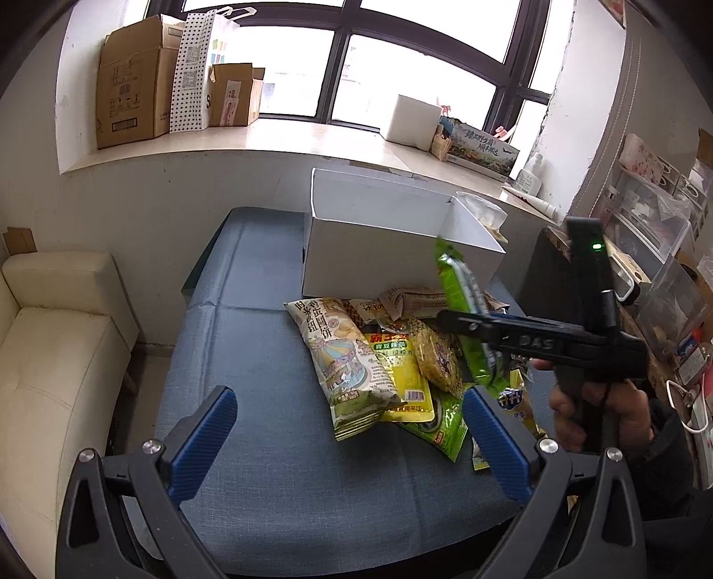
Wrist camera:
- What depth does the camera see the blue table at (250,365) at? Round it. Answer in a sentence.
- The distance between the lens and the blue table at (250,365) is 11 in.
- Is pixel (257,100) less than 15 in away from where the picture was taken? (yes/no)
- no
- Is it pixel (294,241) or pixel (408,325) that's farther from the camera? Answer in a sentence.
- Of pixel (294,241) and pixel (408,325), the more remote from the camera is pixel (294,241).
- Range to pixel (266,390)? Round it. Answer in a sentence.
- Measured from the camera, pixel (266,390) is 11 in away.
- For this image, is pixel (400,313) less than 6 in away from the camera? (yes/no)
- no
